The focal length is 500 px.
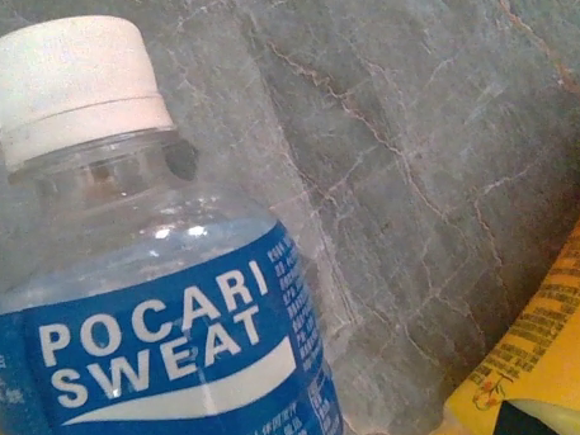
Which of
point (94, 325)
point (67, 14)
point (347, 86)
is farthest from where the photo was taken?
point (347, 86)

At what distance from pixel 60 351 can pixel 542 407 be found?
79 mm

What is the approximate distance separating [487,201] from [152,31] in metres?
0.108

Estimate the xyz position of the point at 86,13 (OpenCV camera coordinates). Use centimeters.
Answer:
(-5.0, -5.0, 12.0)

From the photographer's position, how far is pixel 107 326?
6.9cm

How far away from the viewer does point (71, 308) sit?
6.9 centimetres

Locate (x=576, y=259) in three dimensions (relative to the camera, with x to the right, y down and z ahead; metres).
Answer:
(0.075, 0.011, 0.139)

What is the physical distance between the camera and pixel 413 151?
14.9cm

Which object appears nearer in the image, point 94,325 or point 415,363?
point 94,325

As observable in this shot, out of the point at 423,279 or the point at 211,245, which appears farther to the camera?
the point at 423,279

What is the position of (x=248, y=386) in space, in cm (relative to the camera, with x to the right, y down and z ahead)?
(-0.6, 2.6, 7.5)

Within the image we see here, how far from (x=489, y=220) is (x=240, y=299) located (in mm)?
107

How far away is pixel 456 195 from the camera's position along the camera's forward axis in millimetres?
154

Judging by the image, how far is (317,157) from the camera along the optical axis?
5.51 inches

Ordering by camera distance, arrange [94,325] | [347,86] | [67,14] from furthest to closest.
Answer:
[347,86] → [67,14] → [94,325]

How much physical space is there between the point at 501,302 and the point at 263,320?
0.110 meters

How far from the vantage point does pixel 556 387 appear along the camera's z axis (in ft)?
0.393

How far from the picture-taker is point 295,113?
0.137m

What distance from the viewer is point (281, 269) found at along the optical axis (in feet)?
0.278

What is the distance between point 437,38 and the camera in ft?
0.487

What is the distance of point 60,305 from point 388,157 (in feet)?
0.338

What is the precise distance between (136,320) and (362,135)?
9.3 cm

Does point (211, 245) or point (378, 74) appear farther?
point (378, 74)
